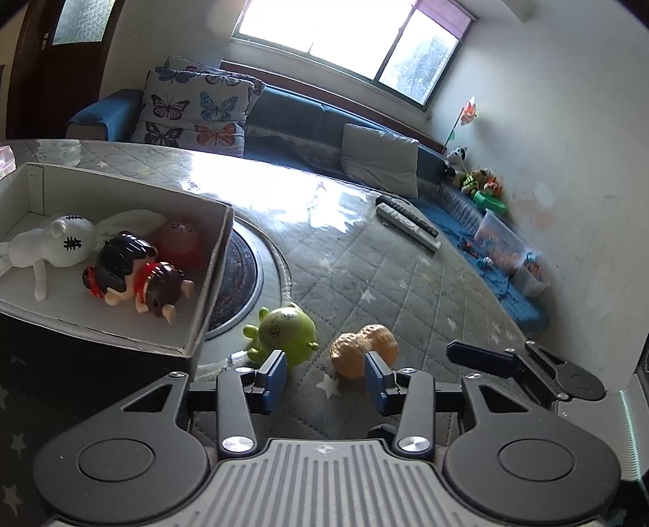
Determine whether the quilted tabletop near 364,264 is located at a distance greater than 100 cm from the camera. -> no
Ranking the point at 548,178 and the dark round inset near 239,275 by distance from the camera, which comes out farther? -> point at 548,178
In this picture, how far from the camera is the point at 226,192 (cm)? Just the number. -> 44.8
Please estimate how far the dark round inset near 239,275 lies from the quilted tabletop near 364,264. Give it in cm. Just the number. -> 19.4
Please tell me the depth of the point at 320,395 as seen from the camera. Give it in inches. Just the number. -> 9.8
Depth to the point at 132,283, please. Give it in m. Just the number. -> 0.205
